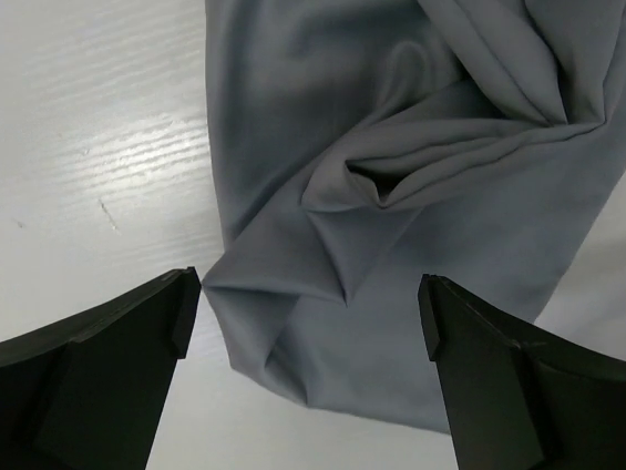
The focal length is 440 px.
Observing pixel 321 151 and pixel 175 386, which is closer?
pixel 321 151

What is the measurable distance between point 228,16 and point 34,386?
0.169m

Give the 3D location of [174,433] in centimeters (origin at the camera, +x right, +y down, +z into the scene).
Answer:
(-8.6, 12.4, 27.2)

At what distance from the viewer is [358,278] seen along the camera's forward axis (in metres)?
0.231

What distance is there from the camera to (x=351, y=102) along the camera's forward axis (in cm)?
20.6

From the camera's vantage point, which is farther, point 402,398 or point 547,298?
point 402,398

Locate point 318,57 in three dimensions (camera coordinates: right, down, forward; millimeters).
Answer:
(3, -81, 199)

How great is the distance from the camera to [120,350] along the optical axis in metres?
0.103

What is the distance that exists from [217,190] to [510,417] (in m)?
0.172

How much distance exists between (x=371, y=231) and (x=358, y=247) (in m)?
0.011

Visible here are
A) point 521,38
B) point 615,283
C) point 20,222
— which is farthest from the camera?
point 615,283

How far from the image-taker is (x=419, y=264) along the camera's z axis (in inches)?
9.32

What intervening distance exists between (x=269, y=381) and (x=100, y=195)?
0.431ft

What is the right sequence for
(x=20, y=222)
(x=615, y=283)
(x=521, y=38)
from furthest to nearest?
(x=615, y=283)
(x=20, y=222)
(x=521, y=38)

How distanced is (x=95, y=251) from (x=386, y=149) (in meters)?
0.158

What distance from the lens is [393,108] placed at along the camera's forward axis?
8.20 inches

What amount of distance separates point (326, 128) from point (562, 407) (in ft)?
0.552

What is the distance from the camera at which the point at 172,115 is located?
0.682ft

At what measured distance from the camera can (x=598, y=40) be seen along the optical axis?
188mm

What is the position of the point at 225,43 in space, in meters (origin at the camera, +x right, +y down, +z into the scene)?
(-0.039, -0.086, 0.195)

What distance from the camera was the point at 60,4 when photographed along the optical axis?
19.0 centimetres

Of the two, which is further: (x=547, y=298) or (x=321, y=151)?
(x=547, y=298)

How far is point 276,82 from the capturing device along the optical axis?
0.663 feet
